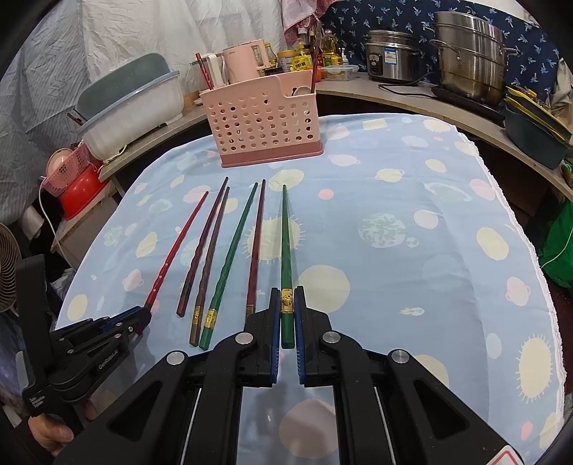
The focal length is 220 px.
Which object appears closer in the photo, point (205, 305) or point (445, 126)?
point (205, 305)

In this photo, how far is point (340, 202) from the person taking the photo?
10.29 inches

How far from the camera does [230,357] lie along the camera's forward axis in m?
0.064

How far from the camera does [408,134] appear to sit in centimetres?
33.3

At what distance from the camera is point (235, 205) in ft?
0.987

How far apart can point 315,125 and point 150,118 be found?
60.4 centimetres

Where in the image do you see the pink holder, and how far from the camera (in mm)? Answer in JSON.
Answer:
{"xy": [265, 122], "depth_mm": 314}

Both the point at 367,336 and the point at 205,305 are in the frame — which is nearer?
the point at 367,336

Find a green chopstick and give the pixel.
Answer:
[285, 243]

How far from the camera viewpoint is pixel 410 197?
0.239 meters

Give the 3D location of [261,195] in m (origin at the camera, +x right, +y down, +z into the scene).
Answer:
(-0.036, -0.062, 0.299)

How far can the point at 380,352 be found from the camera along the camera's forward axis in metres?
0.143

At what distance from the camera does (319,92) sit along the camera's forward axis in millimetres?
673

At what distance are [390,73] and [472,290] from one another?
93.4 cm

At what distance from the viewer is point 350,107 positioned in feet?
2.371

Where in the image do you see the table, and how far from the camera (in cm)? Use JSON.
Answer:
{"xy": [412, 200], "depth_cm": 23.6}

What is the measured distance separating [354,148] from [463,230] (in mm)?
223

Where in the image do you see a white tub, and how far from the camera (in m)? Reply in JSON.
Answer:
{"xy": [133, 107], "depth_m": 0.486}

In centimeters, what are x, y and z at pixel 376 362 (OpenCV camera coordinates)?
(3.1, 4.3, 6.5)

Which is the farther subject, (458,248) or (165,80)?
(165,80)

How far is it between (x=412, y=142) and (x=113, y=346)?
477 mm
